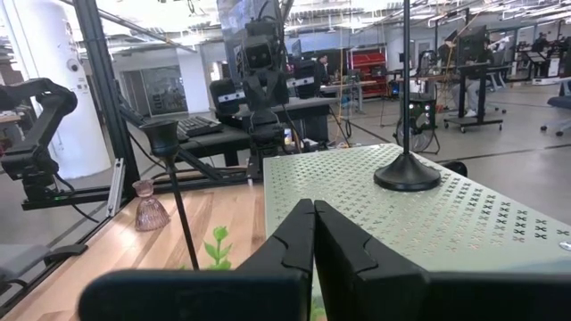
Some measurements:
Ignoring sideways offset, the black holder at (407,176) is ahead of the fingertips along the tool axis by 17.7 cm.
From the end effector fingertips to the black stem at (169,161) it is 18.2 cm.
Relative to the jaws, the side-to-side position of the black holder at (407,176) is 11.2 cm to the right.
